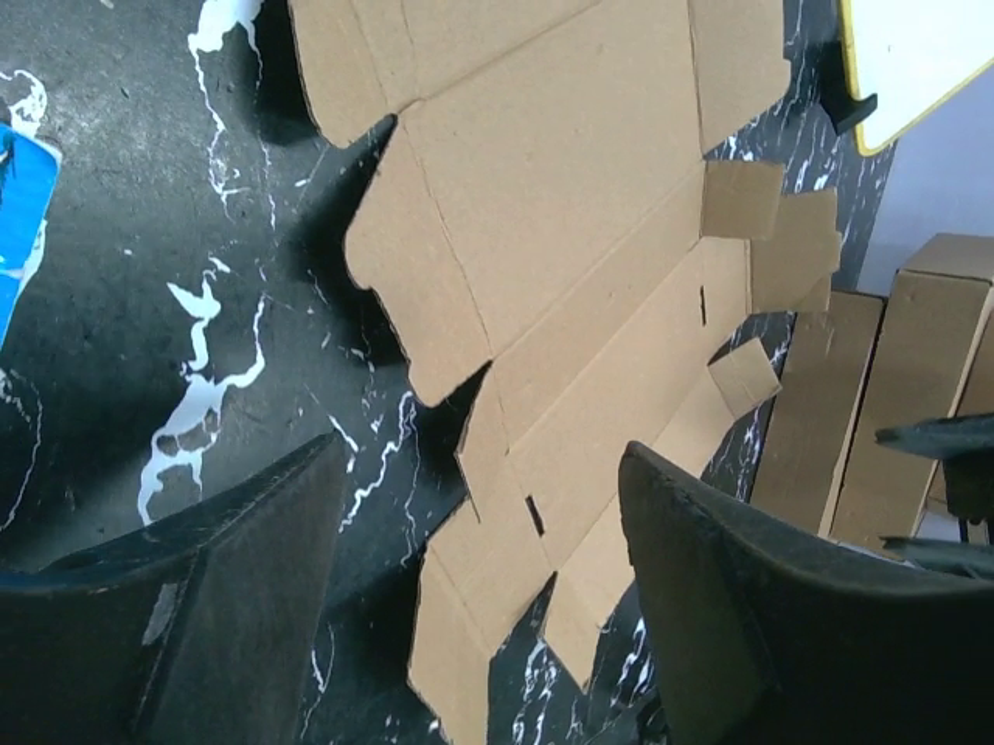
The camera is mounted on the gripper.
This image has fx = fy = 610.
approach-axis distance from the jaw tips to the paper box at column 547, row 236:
0.115 m.
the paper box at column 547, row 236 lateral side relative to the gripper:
Right.
